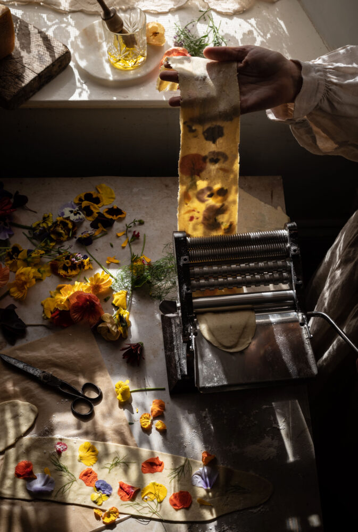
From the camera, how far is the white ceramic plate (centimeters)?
116.9
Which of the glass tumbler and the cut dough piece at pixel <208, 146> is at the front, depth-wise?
cut dough piece
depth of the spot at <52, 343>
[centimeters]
99.6
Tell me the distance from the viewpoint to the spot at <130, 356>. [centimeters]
99.2
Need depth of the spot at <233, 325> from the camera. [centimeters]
90.7
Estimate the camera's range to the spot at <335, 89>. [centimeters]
90.7
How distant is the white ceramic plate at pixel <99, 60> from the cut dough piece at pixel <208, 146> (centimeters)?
33.8
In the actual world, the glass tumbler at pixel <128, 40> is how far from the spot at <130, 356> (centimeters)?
49.1
